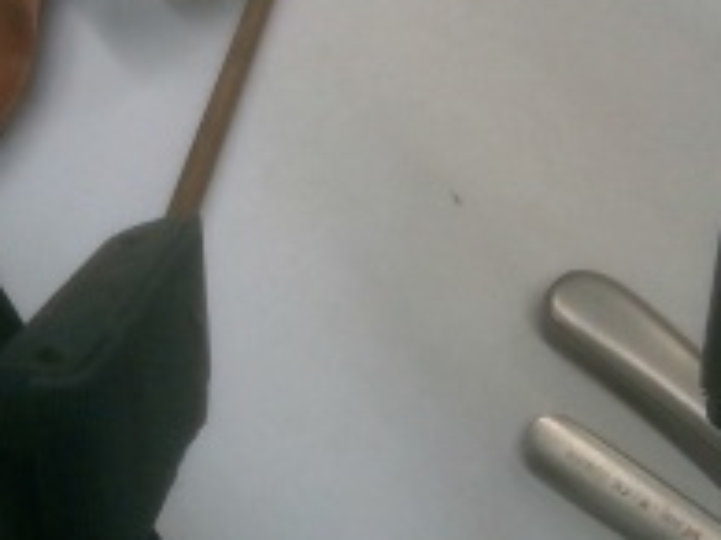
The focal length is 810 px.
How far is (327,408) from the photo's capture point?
0.176m

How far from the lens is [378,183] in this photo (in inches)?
7.42

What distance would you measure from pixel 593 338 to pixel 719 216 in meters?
0.042

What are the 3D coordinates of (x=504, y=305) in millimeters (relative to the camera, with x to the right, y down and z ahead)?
(32, 8, 178)

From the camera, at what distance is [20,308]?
18.9cm

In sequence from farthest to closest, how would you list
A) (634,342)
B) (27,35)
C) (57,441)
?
(27,35), (634,342), (57,441)

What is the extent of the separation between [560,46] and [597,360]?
0.254ft

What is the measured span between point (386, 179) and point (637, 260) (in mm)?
60

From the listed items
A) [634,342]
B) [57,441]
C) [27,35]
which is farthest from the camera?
[27,35]

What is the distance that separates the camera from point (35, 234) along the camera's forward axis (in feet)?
0.633

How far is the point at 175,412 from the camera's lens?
9.0 cm

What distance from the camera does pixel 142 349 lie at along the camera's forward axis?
0.260 feet

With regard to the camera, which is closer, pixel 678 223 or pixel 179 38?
pixel 678 223

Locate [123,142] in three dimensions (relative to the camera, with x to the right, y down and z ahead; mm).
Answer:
(-58, -31, 197)

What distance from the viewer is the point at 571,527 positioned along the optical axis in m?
0.166

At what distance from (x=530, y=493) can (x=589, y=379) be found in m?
0.027

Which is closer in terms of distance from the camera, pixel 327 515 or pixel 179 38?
pixel 327 515

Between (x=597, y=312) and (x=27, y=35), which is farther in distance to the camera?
(x=27, y=35)

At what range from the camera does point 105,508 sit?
7.1 centimetres

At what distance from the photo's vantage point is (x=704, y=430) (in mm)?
164

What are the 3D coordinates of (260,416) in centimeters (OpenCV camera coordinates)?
(-2.1, 3.1, 17.7)

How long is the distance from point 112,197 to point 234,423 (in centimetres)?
6.2

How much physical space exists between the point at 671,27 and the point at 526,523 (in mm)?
121
